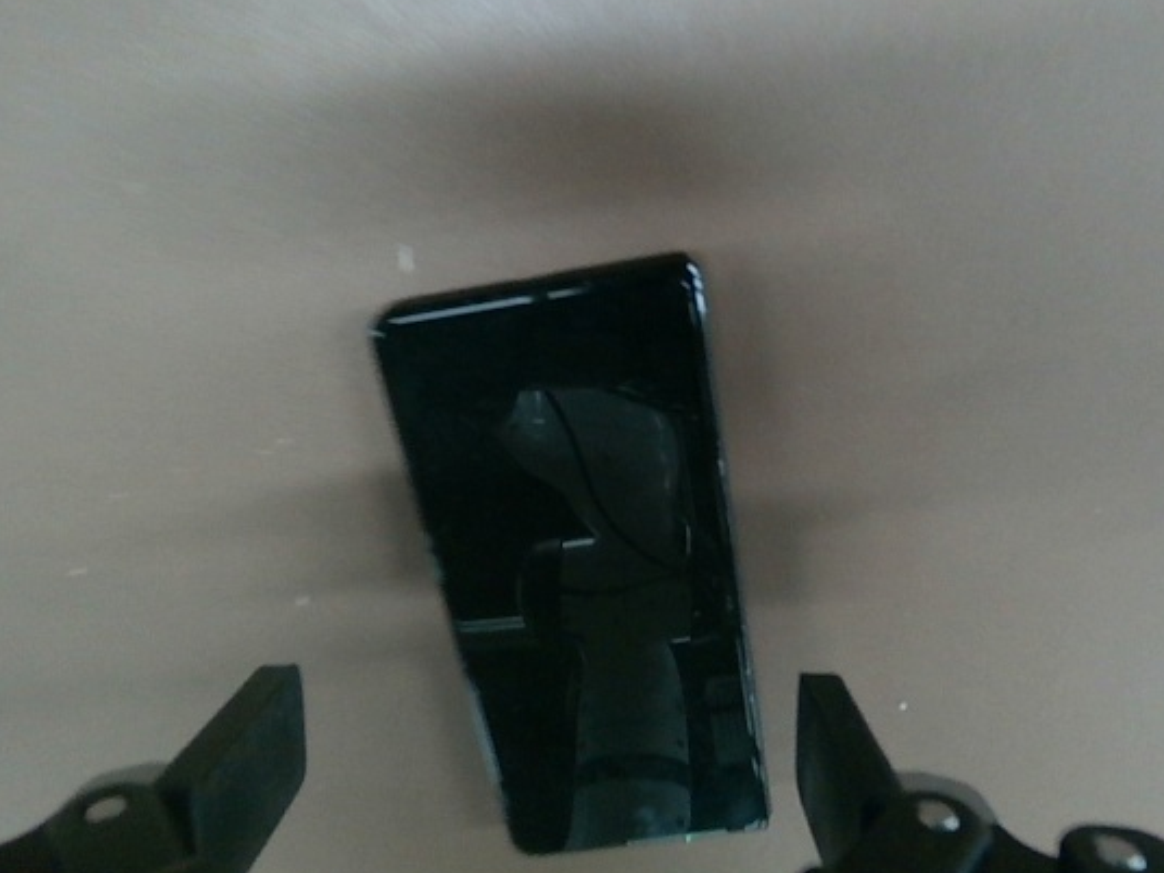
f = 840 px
Hey, how wide's the phone at <552, 398>? Use a full sentence.
Answer: The true width of the phone at <552, 398> is 7.1 centimetres.
Find the distance between the phone at <552, 398> and the camera. Use a full sentence.
Answer: The z-distance from the camera to the phone at <552, 398> is 18.7 centimetres.
